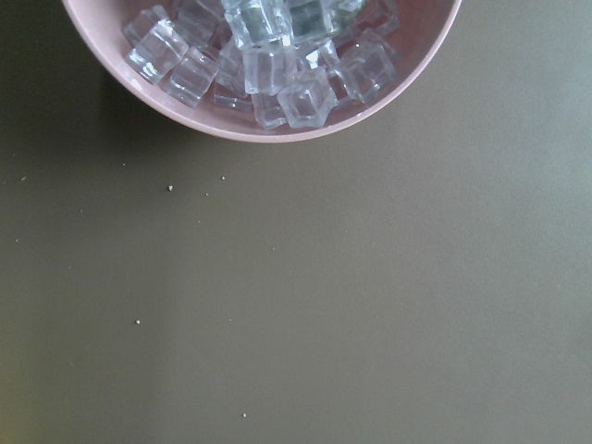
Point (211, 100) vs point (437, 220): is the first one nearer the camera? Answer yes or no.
yes
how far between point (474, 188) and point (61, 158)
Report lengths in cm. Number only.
30
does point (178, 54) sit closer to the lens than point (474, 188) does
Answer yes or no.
yes
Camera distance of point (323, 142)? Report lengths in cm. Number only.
31
